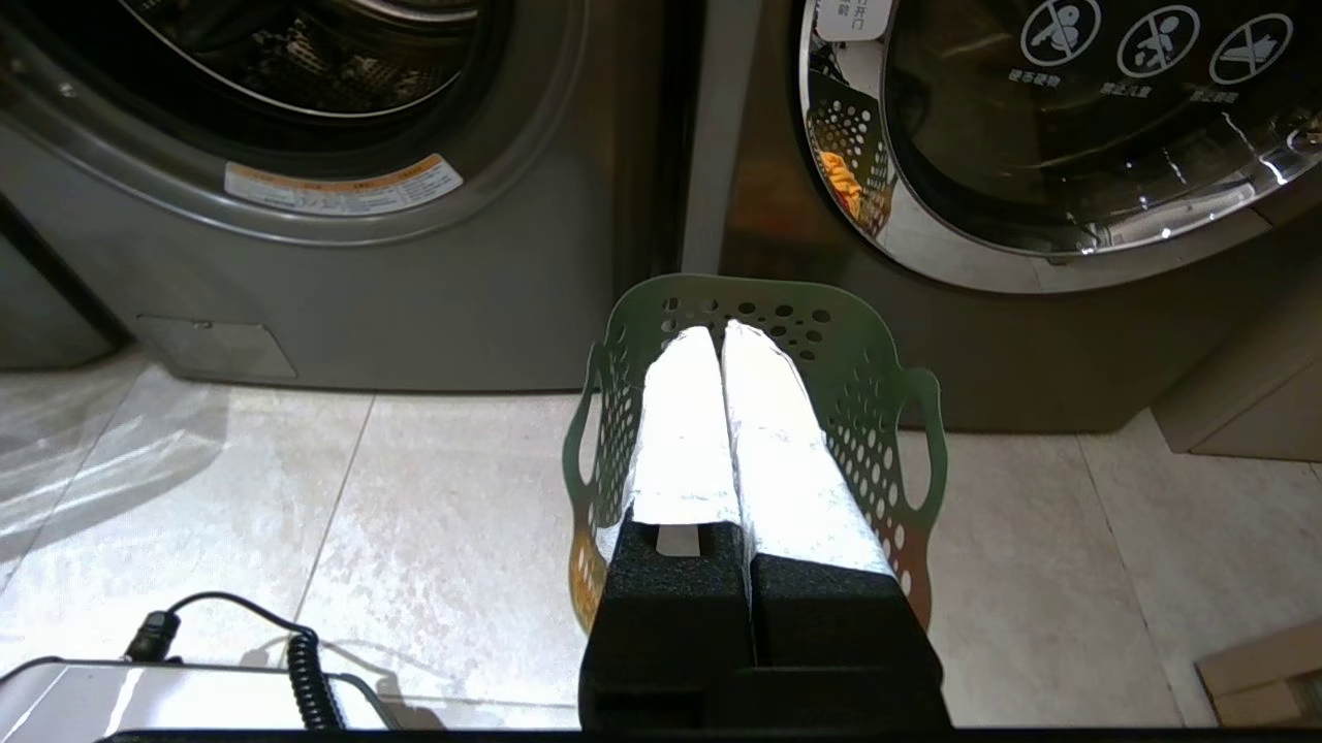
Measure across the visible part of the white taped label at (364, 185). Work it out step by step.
Actual size ≈ 25.2 cm
Edge pixels: (226, 191), (462, 182)
Size in pixels = √((462 − 226)² + (191 − 182)²) = 236 px
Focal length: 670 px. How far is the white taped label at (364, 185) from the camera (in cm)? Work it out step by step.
Distance from the camera = focal length × actual size / size in pixels = 670 × 25.2 / 236 = 71.5 cm
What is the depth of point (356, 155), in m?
0.702
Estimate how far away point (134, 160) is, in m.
0.674
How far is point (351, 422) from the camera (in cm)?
93.1
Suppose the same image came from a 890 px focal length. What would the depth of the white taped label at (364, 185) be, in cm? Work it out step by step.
Distance from the camera = focal length × actual size / size in pixels = 890 × 25.2 / 236 = 95.0 cm
